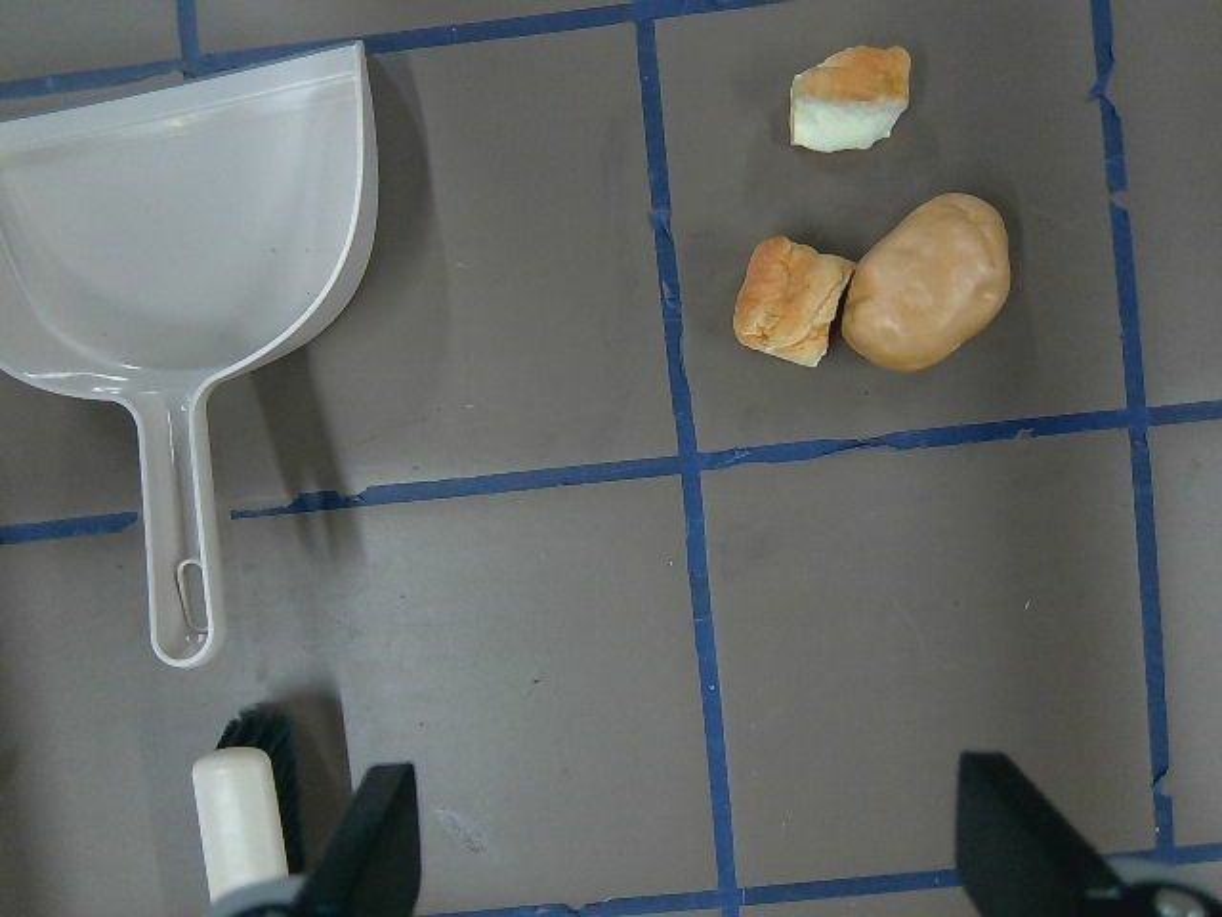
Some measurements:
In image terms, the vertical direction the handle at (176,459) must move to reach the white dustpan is up.
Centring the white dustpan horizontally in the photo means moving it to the right.
